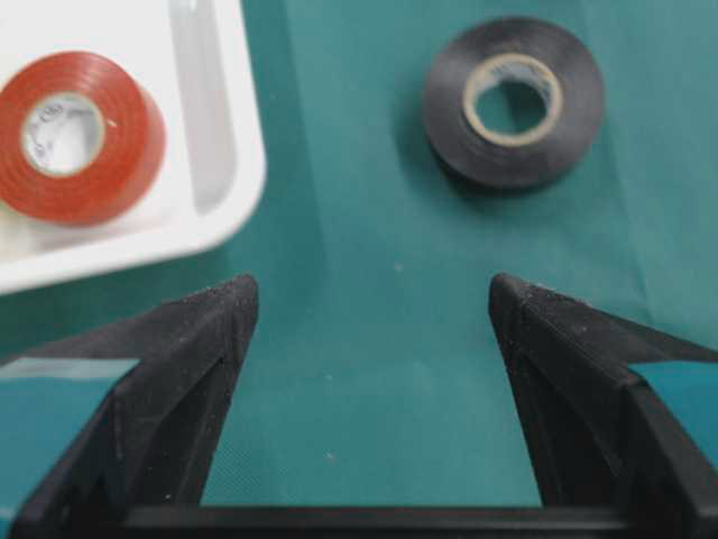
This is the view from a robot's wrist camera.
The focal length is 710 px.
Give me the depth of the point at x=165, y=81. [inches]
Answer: 12.5
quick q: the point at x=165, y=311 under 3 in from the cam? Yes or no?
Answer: No
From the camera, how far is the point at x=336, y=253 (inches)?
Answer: 11.6
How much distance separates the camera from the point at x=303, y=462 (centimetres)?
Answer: 28.4
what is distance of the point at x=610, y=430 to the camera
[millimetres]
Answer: 100
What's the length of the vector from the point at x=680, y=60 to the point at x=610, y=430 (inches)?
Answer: 9.4
